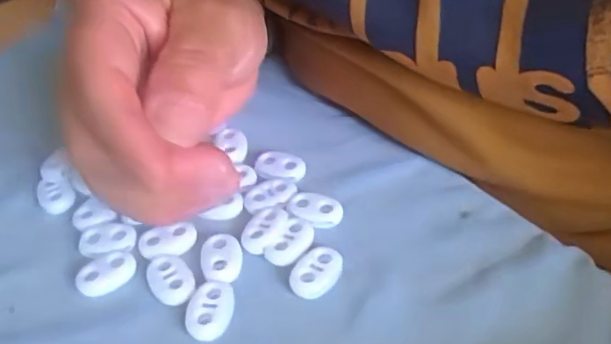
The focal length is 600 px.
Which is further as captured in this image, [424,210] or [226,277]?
[424,210]

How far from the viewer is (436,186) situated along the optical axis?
0.815 feet

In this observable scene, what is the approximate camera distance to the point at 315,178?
0.256m

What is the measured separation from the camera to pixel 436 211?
0.238 meters

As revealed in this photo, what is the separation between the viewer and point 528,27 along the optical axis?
0.186 metres

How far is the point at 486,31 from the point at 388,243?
3.30 inches

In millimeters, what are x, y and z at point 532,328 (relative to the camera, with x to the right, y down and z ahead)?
(73, 51, 193)

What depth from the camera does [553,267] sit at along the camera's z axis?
21.1cm

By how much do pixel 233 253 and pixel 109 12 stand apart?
9.4cm

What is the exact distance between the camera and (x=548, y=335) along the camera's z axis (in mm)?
190

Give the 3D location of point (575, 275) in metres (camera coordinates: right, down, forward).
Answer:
(0.094, 0.036, 0.208)

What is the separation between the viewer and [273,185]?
24.7 cm

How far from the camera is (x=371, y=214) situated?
0.237m

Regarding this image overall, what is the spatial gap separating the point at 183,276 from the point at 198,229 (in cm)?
2.5

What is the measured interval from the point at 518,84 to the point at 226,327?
0.126m

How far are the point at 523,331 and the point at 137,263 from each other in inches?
5.43

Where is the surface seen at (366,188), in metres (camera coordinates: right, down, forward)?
(0.025, 0.007, 0.249)

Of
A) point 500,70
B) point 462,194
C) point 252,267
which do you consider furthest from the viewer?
point 462,194

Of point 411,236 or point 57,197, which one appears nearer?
point 411,236

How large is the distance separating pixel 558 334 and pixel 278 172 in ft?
0.405

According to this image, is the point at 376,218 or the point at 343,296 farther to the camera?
the point at 376,218

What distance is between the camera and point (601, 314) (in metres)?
0.194

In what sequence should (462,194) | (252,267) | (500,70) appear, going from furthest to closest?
(462,194)
(252,267)
(500,70)
